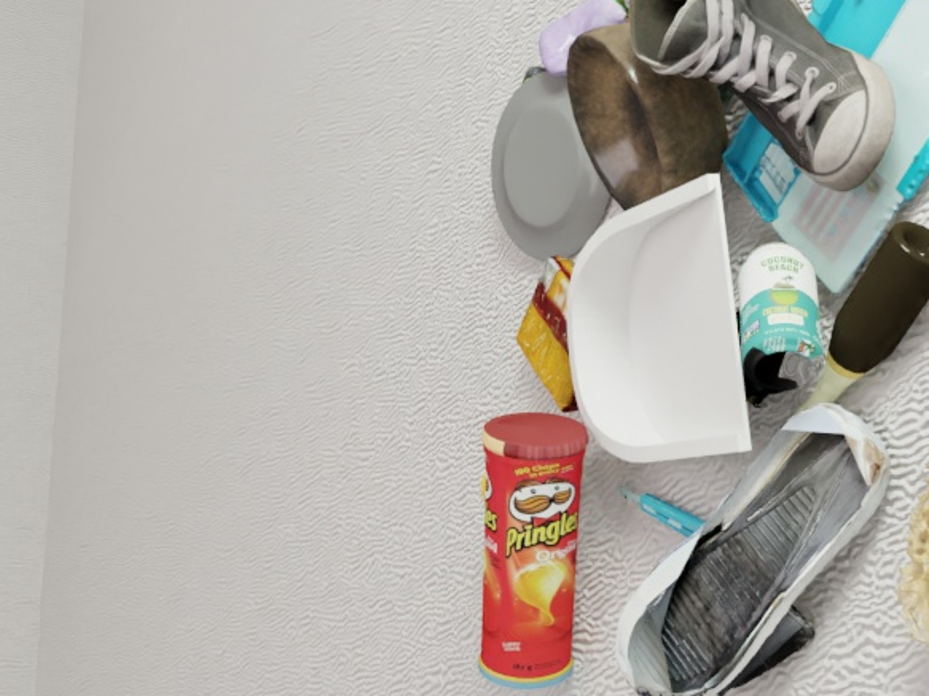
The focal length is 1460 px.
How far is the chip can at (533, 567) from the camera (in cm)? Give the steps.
Edges: (535, 412), (532, 685)
True size parallel to the image plane: about 22.6 cm
Apparent size = sqrt((535 - 532)^2 + (685 - 412)^2) = 273 px
Distance = focal length * true size / apparent size = 1460 * 22.6 / 273 = 120.9 cm
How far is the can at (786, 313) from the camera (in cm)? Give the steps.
Edges: (768, 242), (788, 391)
True size parallel to the image plane: about 10.4 cm
Apparent size = sqrt((788 - 768)^2 + (391 - 242)^2) = 150 px
Distance = focal length * true size / apparent size = 1460 * 10.4 / 150 = 101.2 cm
